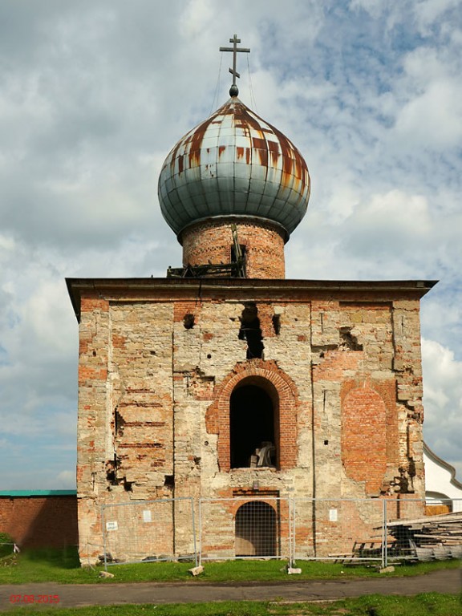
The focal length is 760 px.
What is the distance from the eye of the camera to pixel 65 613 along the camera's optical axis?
35.1 feet

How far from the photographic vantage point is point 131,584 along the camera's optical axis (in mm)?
13477

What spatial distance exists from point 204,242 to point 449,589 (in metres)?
11.5

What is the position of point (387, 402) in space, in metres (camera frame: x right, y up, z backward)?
(3.66, -2.20, -17.81)

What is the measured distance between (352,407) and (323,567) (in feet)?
13.1

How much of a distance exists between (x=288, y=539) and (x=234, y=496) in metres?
1.51

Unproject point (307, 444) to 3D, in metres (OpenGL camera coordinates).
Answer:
(1.75, -3.12, -17.44)

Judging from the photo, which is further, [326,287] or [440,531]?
[326,287]

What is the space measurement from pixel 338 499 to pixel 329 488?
199 centimetres

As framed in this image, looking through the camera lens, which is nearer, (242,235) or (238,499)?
(238,499)

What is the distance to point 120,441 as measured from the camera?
1725 centimetres

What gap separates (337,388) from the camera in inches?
698

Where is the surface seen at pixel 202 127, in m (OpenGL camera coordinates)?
(-0.79, 5.03, -21.31)

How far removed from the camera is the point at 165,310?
18.0 metres

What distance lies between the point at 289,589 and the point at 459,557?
397cm

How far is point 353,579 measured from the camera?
13.4 meters

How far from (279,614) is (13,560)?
11096mm

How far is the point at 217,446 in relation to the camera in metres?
17.3

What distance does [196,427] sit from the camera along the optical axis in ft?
56.9

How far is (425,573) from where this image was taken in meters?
13.7
